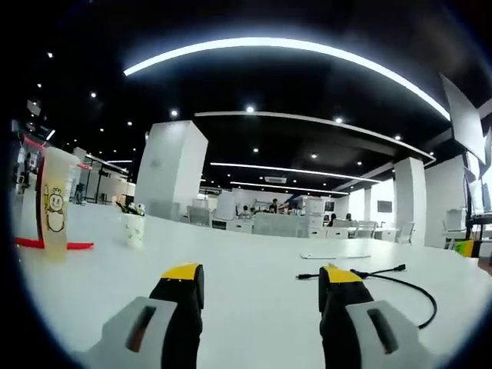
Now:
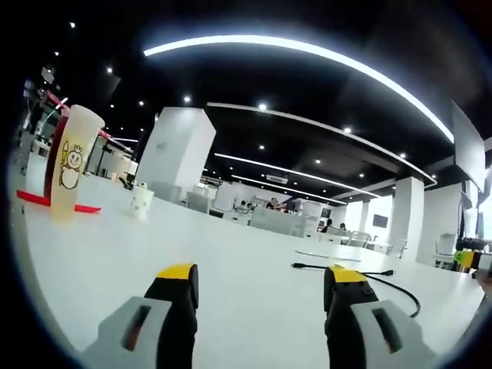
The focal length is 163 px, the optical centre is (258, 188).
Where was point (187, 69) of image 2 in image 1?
[169, 83]
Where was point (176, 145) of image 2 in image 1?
[170, 161]
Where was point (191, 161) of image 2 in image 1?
[186, 175]
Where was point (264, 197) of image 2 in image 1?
[266, 199]
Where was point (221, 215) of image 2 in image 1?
[224, 224]
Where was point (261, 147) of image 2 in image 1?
[255, 150]
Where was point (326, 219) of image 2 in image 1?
[330, 213]
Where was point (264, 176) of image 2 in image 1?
[263, 178]
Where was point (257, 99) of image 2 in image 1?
[244, 103]
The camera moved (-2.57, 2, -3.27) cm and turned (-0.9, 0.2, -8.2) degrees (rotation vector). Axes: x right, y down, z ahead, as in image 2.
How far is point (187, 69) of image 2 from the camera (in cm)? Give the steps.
Match in image 1: (169, 83)
Lens distortion: too large to triangulate
Depth by eye ≈ 219.2 cm
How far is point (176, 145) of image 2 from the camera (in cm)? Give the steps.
Match in image 1: (170, 161)
Lens distortion: too large to triangulate
Depth by eye ≈ 270.8 cm
